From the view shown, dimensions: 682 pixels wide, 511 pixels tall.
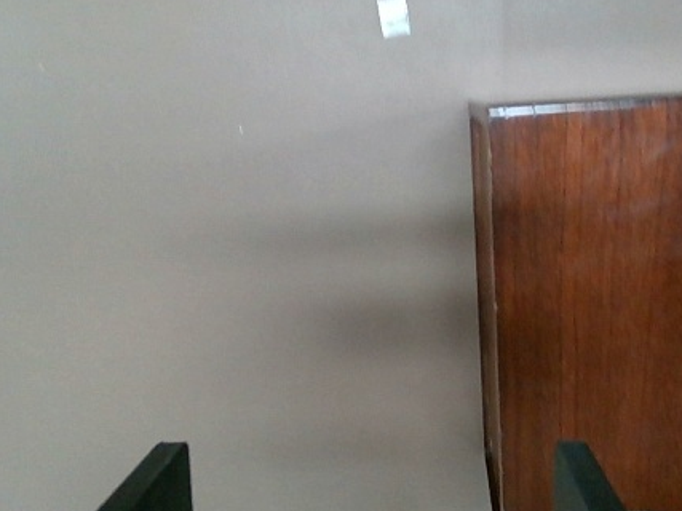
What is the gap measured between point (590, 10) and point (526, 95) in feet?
0.285

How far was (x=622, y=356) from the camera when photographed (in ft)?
1.140

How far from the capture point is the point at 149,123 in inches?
22.45

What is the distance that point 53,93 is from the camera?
576 mm

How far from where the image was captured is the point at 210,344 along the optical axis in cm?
61.6

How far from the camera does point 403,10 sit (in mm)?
512

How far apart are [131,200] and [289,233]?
14.9 centimetres

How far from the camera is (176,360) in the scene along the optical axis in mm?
626

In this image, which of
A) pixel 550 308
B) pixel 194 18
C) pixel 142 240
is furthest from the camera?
pixel 142 240

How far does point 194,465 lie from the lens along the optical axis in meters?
0.652

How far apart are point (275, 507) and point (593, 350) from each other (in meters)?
0.420

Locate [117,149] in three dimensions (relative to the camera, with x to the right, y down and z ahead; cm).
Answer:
(-20.1, -9.7, 58.1)

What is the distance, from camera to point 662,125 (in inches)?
12.28

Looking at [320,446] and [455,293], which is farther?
[320,446]

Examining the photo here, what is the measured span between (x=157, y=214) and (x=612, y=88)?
423mm

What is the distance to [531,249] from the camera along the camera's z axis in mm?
340

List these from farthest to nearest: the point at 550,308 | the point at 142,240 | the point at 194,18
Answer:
the point at 142,240 → the point at 194,18 → the point at 550,308

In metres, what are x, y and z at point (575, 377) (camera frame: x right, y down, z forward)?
(0.138, 0.072, 0.354)

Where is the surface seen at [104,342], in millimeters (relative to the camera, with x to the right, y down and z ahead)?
(-227, 83, 632)

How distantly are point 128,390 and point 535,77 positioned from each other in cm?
48.8

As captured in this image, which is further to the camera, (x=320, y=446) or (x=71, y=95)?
(x=320, y=446)

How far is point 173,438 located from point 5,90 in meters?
0.363
